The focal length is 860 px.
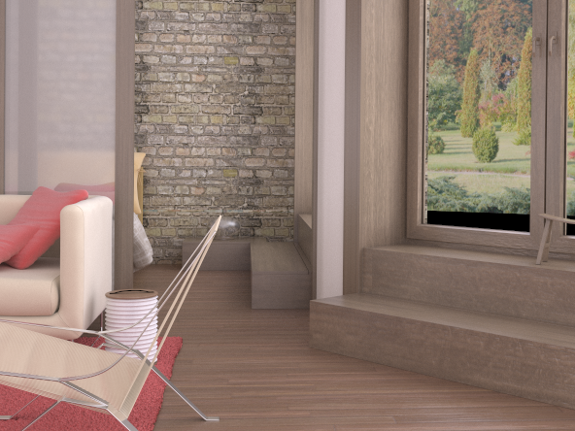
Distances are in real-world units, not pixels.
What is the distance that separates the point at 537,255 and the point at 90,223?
81.6 inches

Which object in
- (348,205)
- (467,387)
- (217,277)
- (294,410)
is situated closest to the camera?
(294,410)

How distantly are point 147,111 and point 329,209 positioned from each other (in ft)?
10.7

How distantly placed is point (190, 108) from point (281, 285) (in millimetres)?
2653

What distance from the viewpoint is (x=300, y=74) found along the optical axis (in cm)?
721

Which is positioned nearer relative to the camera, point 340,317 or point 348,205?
point 340,317

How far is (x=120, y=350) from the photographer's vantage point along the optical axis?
3.94m

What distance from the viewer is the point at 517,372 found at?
11.6 feet

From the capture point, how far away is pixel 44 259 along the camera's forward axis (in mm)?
4422

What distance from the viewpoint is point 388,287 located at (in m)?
4.55

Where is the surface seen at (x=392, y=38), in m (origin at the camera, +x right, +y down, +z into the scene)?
(0.59, -0.99, 4.75)

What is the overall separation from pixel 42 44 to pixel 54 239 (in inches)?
48.6

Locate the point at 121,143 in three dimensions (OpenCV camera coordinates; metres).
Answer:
(-0.92, -0.40, 4.81)

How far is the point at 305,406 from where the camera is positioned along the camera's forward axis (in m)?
3.42

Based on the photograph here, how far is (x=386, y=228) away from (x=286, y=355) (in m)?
0.99

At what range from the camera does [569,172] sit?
4.15 m

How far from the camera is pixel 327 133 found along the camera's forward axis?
15.9 feet

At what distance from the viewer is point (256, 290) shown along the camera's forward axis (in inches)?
217

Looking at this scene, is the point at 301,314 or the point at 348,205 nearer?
the point at 348,205

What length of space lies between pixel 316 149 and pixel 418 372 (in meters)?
1.85

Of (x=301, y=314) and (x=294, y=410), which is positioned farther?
(x=301, y=314)

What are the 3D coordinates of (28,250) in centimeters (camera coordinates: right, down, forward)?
(-121, 16, 409)

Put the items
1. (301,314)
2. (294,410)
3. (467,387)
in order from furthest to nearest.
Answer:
(301,314)
(467,387)
(294,410)
